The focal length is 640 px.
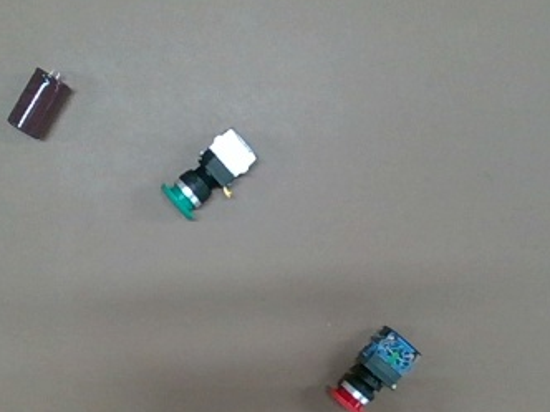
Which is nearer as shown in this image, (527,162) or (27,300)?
(27,300)

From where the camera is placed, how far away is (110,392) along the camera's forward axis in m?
0.55

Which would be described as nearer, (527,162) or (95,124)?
(95,124)

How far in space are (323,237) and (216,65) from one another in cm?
17.3

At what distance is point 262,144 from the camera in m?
0.56

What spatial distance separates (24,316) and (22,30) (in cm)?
24.5

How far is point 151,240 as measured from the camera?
552mm

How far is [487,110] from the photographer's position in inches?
22.59

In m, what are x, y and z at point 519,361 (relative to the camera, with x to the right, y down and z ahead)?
(0.219, 0.141, 0.586)

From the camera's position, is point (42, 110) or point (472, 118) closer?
point (42, 110)

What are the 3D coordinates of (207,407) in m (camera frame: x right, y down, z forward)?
(-0.061, 0.183, 0.562)

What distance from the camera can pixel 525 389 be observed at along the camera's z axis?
58.8 centimetres

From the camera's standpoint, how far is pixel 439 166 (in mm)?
572

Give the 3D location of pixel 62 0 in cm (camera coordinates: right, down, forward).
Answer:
(-17.7, -17.0, 53.7)

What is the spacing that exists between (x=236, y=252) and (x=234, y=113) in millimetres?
119

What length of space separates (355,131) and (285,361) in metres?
0.21

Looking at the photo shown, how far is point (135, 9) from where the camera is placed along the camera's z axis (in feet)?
1.78

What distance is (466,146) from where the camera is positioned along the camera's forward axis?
57.3 cm

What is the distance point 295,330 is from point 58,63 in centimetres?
30.6

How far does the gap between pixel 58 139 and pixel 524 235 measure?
41.2 cm

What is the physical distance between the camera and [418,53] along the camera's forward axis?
1.858 feet
